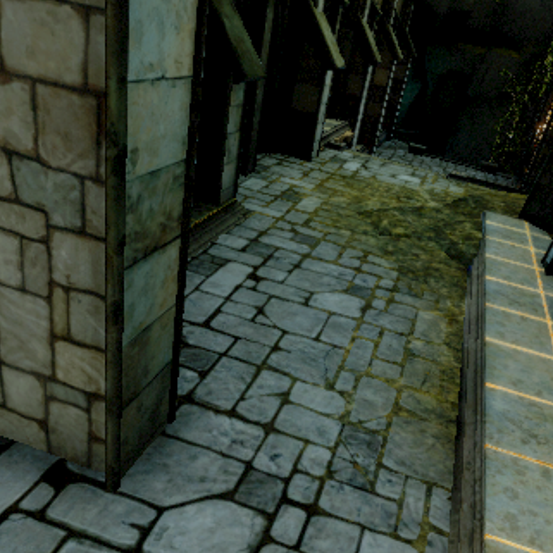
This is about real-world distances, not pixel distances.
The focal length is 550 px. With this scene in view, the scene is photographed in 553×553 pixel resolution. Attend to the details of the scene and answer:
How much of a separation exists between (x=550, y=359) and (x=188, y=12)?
18.8 ft

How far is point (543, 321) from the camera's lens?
769 cm

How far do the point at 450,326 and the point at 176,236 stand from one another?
16.0 ft

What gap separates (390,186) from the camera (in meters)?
14.3

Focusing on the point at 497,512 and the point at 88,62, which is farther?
the point at 497,512

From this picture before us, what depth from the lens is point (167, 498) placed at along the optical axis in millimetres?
4309

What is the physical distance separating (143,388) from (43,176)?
174cm

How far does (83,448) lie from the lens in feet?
14.5

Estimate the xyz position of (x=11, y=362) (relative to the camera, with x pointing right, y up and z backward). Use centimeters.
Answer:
(-200, -67, -431)

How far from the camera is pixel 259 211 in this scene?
10899 mm

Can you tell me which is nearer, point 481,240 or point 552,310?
point 552,310

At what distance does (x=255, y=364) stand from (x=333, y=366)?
93 centimetres

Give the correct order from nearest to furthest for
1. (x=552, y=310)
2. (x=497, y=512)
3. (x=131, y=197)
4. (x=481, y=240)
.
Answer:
(x=131, y=197) → (x=497, y=512) → (x=552, y=310) → (x=481, y=240)

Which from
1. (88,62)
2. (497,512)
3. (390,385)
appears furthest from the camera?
(390,385)

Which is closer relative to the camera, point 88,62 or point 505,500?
point 88,62

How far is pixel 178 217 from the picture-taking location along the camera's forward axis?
4.18 metres

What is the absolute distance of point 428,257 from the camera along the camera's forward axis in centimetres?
1012

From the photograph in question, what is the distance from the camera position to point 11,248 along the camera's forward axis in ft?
12.7

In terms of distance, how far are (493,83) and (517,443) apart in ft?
107

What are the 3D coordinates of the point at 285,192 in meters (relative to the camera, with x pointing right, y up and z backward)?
(0.23, 1.81, -12.33)

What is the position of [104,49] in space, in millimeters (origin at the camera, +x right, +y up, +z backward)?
(-908, 1202, -3144)

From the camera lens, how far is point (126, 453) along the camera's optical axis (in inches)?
173

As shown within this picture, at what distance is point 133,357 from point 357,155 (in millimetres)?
14034
